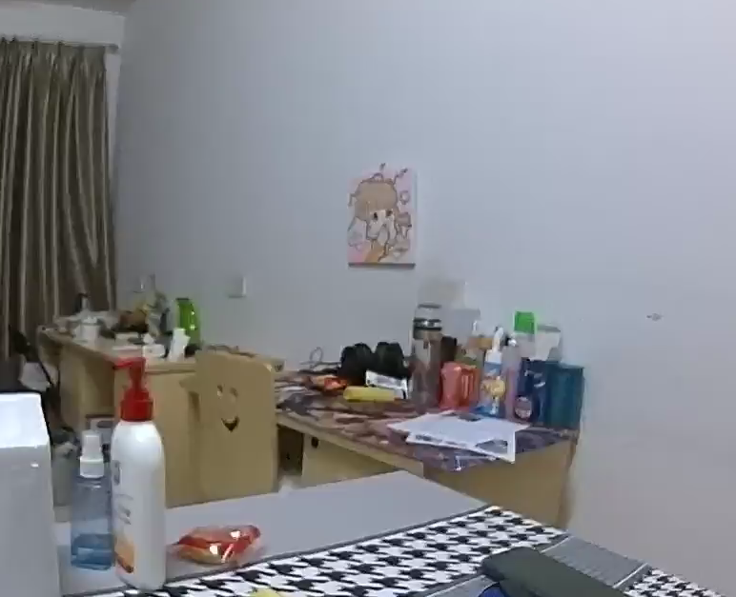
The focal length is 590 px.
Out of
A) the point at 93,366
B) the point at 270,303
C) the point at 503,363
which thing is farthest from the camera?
the point at 93,366

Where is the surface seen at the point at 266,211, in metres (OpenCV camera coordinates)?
(-0.402, -0.359, 2.368)

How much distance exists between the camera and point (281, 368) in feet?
7.33

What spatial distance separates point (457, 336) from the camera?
5.115ft

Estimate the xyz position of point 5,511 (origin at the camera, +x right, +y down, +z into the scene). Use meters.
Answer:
(-0.216, 0.124, 0.287)

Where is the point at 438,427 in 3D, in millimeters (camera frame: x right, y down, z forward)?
(148, 260, 1186)

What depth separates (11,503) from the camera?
289 millimetres

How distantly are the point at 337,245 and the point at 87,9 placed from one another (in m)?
3.12

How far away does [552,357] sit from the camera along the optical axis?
1390 millimetres

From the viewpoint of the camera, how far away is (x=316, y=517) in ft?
2.09

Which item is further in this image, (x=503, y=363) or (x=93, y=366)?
(x=93, y=366)

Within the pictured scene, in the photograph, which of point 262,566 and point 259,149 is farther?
point 259,149

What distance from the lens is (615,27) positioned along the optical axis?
127.3 cm

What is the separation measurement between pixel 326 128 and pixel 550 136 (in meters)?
0.92

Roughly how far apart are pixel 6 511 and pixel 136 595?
0.17m

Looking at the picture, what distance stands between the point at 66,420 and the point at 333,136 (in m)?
1.99

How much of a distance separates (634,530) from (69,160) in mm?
3815

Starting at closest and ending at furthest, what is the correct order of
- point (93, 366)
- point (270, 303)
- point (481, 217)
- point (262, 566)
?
point (262, 566)
point (481, 217)
point (270, 303)
point (93, 366)

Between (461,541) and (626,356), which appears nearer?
(461,541)

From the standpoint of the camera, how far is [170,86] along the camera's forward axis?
123.16 inches

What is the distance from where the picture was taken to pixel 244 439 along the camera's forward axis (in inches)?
51.93

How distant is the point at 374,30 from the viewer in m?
1.90

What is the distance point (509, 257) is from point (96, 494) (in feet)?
4.13
